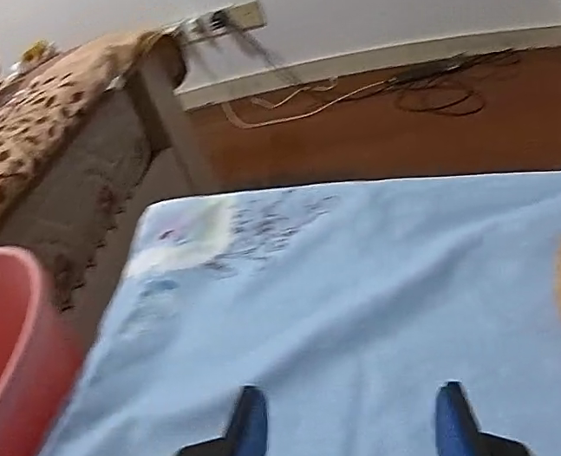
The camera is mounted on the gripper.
Q: The surface at <107, 2> and the surface at <498, 139>: which is further from the camera?
A: The surface at <107, 2>.
Q: What's the camera depth reading for the surface at <415, 454>?
A: Around 7.4 in.
Q: Camera-to-surface at <543, 438> range?
A: Around 6.8 in.
Q: Looking from the camera, how much further away is the surface at <132, 266> than the surface at <536, 196>?
A: Around 3.4 in.
Q: Let me know the depth of the surface at <278, 407>.
A: Around 8.9 in.
